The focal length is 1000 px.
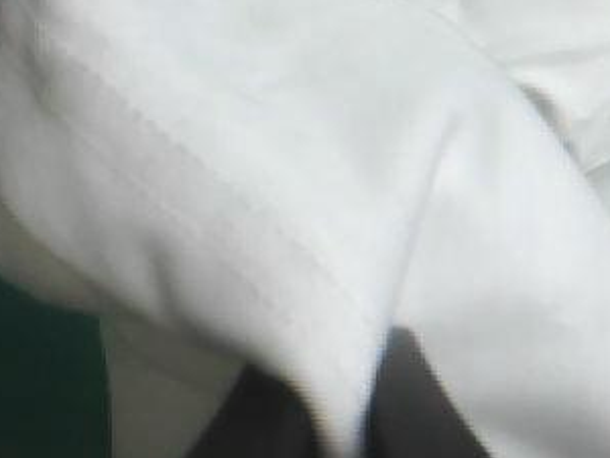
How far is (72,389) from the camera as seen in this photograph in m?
0.261

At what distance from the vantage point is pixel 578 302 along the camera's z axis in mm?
143

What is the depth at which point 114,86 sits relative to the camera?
0.371ft

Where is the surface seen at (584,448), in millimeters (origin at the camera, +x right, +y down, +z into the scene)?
(41, 32, 150)

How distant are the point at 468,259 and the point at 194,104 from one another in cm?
4.4

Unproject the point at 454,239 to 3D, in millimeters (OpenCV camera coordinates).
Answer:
(20, 1, 132)

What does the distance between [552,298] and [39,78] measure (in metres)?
0.074

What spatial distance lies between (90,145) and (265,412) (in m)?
0.038

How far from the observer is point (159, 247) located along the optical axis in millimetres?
112

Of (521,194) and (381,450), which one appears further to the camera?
(521,194)

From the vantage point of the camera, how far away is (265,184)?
110 millimetres

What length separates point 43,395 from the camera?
10.17 inches

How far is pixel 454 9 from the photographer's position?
26.2cm

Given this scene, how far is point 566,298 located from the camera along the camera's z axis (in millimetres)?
142

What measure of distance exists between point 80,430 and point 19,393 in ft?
0.058

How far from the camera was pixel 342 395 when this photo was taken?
0.328 ft

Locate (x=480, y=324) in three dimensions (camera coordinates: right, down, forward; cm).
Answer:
(2.4, 1.3, 13.7)
